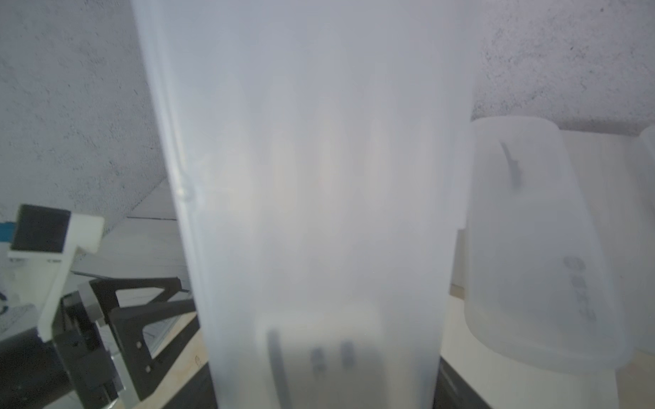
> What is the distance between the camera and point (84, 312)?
approximately 0.180 m
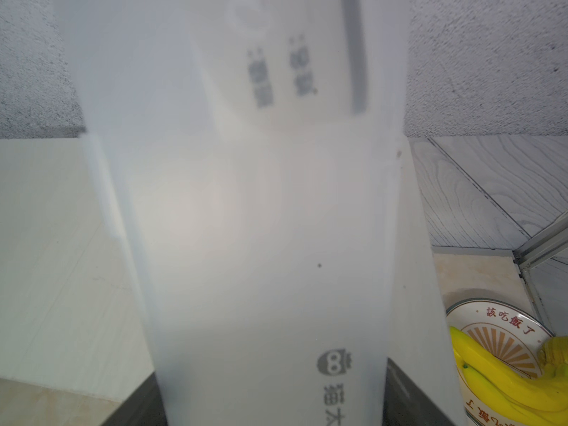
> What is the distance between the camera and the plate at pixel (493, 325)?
approximately 0.410 m
